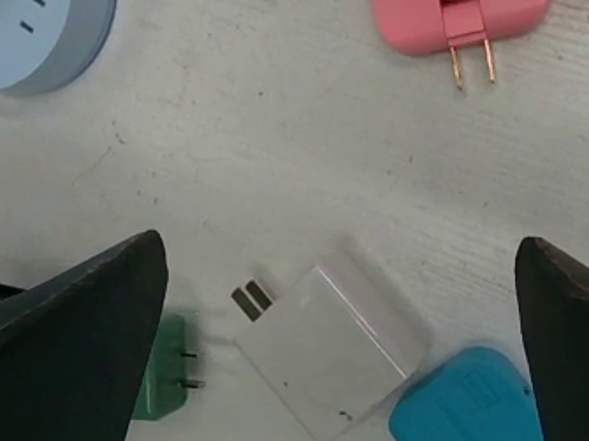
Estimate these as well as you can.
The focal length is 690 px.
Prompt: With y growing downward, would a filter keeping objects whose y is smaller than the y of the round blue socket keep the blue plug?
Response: no

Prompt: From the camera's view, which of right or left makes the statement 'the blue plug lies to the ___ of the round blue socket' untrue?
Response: left

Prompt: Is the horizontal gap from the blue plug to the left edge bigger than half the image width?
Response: yes

